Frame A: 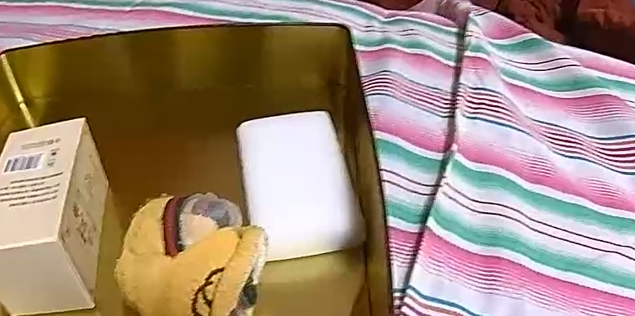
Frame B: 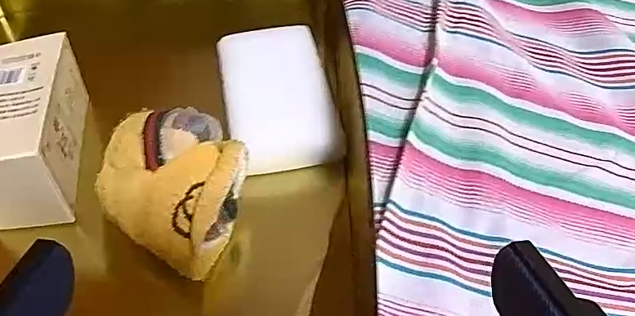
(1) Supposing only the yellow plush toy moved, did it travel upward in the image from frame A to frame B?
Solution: Yes
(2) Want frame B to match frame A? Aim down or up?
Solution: Up
